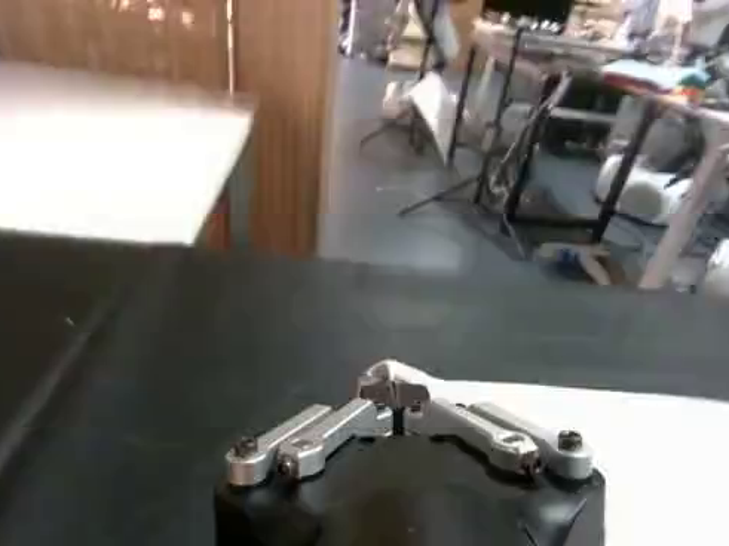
**Question:** Can you tell how far the spot at pixel (40, 48) is from the camera (mm)? Just the number.
**Answer:** 960

**Question:** Camera distance of the spot at pixel (357, 241) (mm)? Just the number.
**Answer:** 2233

**Question:** What's the depth to the spot at pixel (244, 270) (mm)? Just the number.
**Answer:** 421

**Question:** Length of the straight line joining the spot at pixel (244, 270) and the spot at pixel (450, 168) (mm)? Just the number.
**Answer:** 2901

**Question:** ok so the spot at pixel (236, 227) and the spot at pixel (630, 275), which one is further away from the camera in this shot
**Answer:** spot at pixel (630, 275)

**Question:** How far away does the spot at pixel (83, 40) sit from the point where this was shot (mm)? Just the number.
**Answer:** 948

**Question:** What's the spatial distance between the spot at pixel (83, 40) and the spot at pixel (357, 241) (mm)? Just the number.
**Answer:** 1416

**Question:** What's the depth of the spot at pixel (450, 168) in this frame (mm)? Just the number.
**Answer:** 3164

